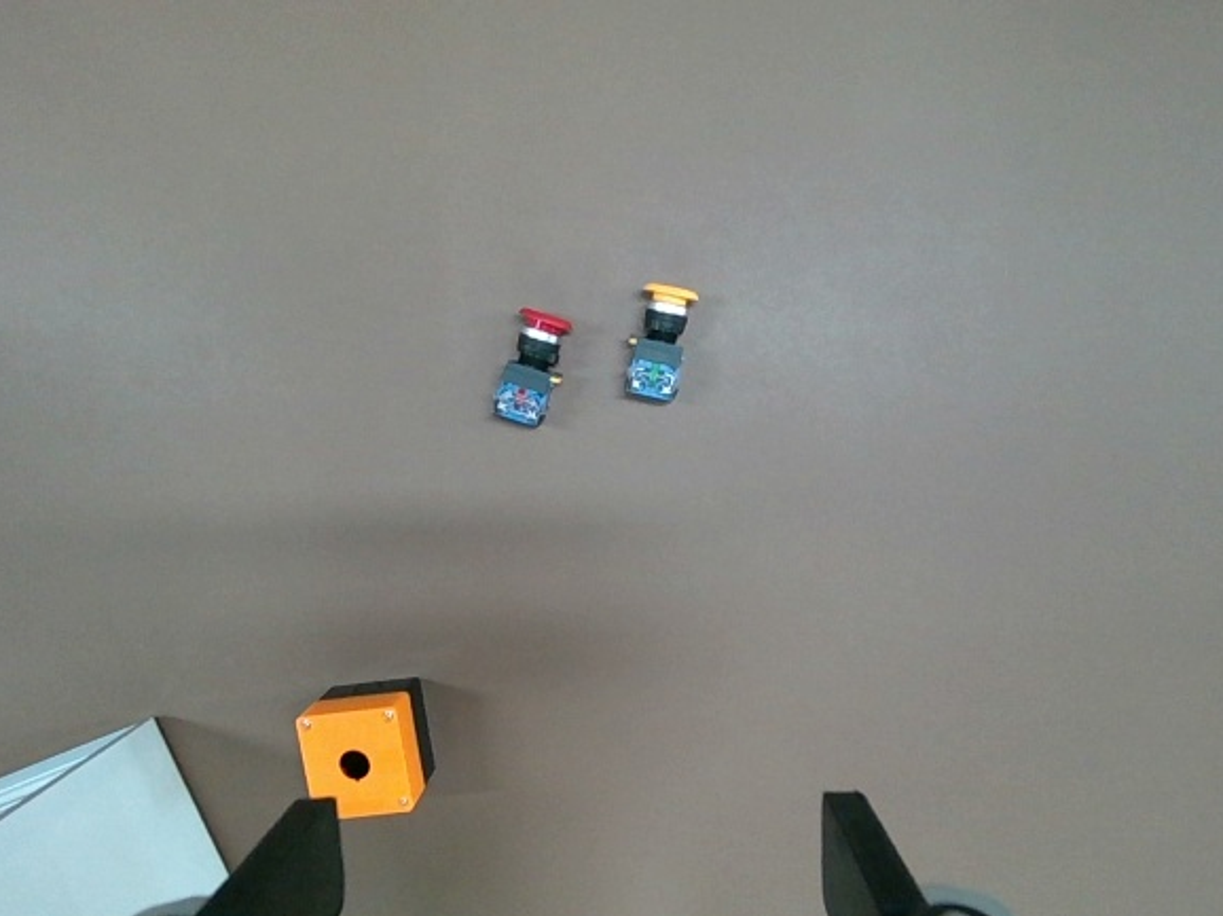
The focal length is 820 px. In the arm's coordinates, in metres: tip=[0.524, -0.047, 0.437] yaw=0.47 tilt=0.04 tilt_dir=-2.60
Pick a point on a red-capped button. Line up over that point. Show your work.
Red-capped button: pixel (538, 318)
Going straight down, the gripper lands at: (641, 520)
Error right in the picture ≈ -0.067 m
Error up in the picture ≈ 0.144 m
Picture right, in the arm's axes = (cos(yaw), sin(yaw)) = (cos(0.47), sin(0.47)) = (0.892, 0.453)
Picture up, in the arm's axes = (-sin(yaw), cos(yaw)) = (-0.453, 0.892)
Move = error right × picture right + error up × picture up = -0.067 × (0.892, 0.453) + 0.144 × (-0.453, 0.892) = (-0.125, 0.098) m
New position = tip + move = (0.524, -0.047) + (-0.125, 0.098) = (0.399, 0.051) m
Distance to move = √((-0.125)² + 0.098²) = 0.159 m
Already lined up (within 0.02 m)? 0.159 ≥ 0.02, so no
